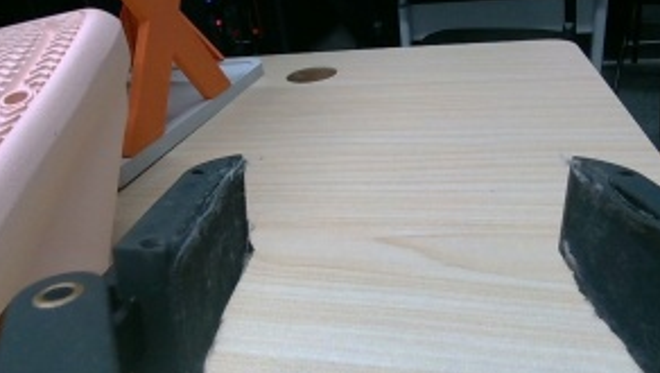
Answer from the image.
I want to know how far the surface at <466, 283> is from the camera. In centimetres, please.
About 19.3 centimetres from the camera.
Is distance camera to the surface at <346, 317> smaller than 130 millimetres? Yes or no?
no
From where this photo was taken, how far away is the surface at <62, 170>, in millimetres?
I'd say 184 millimetres.
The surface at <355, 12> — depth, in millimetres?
Its depth is about 2170 millimetres.
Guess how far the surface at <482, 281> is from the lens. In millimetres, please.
I'd say 193 millimetres.
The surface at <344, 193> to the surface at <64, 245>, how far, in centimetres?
Straight line: 13.2 centimetres.
